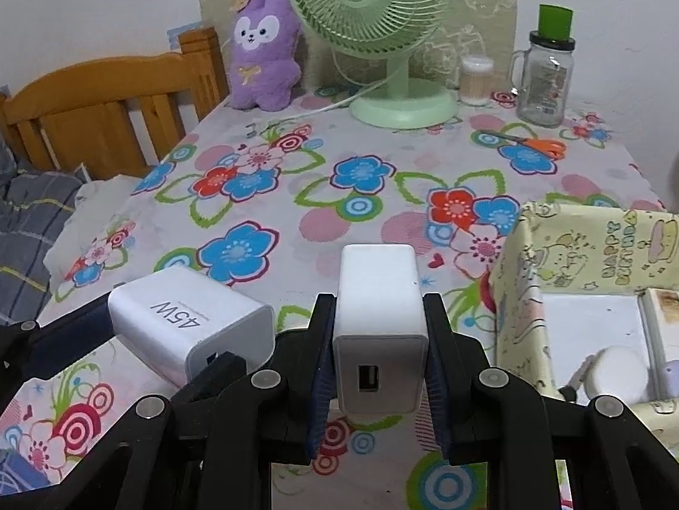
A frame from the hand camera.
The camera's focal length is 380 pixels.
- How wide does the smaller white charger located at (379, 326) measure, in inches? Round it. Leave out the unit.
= 1
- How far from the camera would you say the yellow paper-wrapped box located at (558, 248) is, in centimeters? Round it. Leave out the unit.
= 26
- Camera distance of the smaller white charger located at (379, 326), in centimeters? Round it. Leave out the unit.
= 10
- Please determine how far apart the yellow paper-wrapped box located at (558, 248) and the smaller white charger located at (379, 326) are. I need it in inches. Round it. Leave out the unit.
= 8
